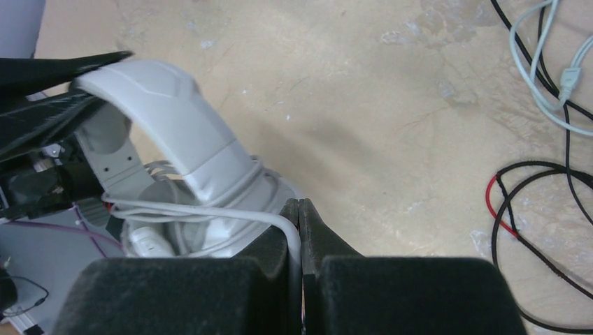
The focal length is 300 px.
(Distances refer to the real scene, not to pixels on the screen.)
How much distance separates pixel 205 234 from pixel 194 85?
93 mm

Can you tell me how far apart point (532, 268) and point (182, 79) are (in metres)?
0.382

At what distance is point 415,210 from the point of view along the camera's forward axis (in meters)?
0.354

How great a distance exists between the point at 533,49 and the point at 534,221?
0.563 ft

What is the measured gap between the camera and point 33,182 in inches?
16.01

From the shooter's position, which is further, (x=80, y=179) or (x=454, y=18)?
(x=80, y=179)

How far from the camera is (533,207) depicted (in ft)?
1.019

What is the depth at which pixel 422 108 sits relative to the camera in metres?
0.331

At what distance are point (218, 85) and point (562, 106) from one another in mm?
390

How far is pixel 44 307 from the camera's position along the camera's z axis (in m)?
0.673

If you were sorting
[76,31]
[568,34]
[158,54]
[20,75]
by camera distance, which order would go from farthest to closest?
[76,31], [158,54], [568,34], [20,75]

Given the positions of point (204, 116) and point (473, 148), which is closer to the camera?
point (204, 116)

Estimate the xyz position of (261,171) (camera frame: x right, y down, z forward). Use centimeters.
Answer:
(-2.6, -0.1, 19.6)

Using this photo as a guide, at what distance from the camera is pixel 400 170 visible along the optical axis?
353 millimetres

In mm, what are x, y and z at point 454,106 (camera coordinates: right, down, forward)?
(161, -70, 320)

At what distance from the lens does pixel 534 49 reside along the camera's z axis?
11.25 inches

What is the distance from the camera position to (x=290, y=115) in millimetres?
388

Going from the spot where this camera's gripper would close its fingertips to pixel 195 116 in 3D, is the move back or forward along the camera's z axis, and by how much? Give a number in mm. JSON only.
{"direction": "forward", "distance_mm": 23}

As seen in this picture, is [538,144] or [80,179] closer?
[538,144]

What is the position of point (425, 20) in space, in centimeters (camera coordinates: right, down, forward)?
(12.9, -15.9, 31.5)

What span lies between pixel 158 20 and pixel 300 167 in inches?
11.73

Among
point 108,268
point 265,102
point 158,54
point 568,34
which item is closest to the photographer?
point 108,268

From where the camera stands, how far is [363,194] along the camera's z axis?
373 millimetres

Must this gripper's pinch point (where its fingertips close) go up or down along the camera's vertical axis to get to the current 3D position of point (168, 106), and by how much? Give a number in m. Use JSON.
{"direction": "up", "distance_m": 0.052}

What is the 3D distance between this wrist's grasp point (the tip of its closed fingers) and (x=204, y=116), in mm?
78

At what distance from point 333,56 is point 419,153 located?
0.149 meters

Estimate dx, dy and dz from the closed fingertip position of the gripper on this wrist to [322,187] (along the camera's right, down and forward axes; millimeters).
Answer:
(27, 4, 241)
